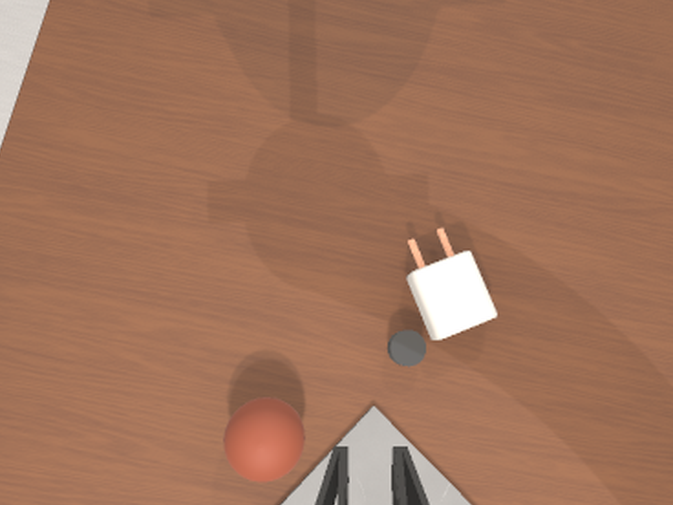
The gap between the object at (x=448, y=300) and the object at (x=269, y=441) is 3 in.
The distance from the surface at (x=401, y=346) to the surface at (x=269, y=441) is 4 in.
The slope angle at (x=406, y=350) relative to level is 0 deg.
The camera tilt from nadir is 11 deg.
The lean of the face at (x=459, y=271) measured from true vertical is 90 deg.
